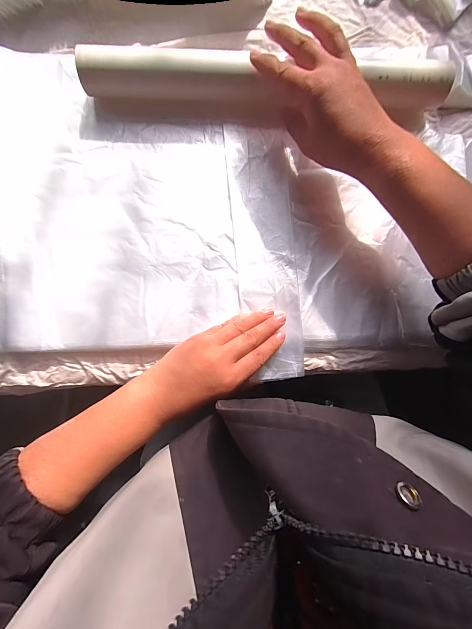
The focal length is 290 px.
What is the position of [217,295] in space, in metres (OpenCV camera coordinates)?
(-0.019, -0.021, 0.307)

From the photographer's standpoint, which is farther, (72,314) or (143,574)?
(72,314)

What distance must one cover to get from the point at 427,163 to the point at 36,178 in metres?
0.365

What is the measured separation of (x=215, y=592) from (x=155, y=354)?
220mm

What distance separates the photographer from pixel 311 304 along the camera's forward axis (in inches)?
12.15

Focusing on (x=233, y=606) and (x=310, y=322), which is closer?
(x=233, y=606)

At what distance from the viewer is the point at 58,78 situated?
304mm

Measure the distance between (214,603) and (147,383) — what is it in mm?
174

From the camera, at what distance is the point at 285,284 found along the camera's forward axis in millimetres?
308

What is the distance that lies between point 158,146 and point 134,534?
33.8cm

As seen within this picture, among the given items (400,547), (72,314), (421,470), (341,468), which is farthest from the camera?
(72,314)

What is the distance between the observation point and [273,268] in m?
0.308

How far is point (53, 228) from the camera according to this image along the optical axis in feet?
0.988

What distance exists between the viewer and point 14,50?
0.303m

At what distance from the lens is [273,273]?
30.8 centimetres

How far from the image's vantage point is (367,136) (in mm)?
235

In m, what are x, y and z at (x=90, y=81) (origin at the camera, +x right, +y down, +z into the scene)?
(-0.142, -0.228, 0.283)

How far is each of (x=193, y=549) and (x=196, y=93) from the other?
0.391 m

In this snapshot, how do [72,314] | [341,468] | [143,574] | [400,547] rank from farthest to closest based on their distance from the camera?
[72,314] > [143,574] > [341,468] > [400,547]

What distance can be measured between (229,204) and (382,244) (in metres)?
0.170

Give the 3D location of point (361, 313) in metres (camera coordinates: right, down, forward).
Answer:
(0.135, -0.001, 0.310)

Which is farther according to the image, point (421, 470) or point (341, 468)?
point (421, 470)

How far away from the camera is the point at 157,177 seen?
0.309m
